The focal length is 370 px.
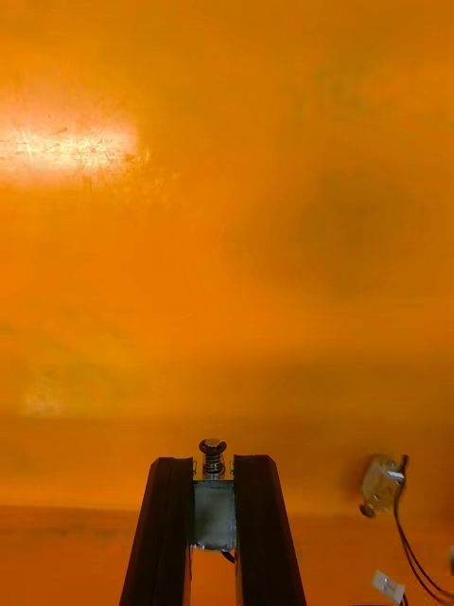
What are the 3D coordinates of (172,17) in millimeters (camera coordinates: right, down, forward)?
(-14, -86, 114)

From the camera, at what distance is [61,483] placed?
173 mm

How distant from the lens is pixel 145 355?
0.151 metres

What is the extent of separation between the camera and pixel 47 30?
116mm

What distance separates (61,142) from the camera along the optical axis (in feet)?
0.413

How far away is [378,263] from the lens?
5.46 inches

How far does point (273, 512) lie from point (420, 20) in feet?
0.480

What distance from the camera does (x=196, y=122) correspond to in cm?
12.4

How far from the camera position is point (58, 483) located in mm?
173

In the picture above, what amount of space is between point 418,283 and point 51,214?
13.9cm

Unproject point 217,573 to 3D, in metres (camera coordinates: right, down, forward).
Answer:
(0.000, 0.119, 0.156)

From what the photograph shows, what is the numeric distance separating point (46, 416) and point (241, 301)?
0.099m

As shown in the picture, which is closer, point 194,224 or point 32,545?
point 194,224

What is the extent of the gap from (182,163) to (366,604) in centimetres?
18.5

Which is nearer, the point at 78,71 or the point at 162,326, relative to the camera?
the point at 78,71

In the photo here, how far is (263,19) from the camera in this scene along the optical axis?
11.5 cm

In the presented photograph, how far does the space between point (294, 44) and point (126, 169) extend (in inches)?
2.67

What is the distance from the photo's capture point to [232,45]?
11.7 cm

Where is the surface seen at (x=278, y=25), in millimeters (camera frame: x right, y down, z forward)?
(19, -84, 115)

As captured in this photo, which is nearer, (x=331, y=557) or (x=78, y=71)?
(x=78, y=71)

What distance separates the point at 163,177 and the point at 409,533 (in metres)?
0.195
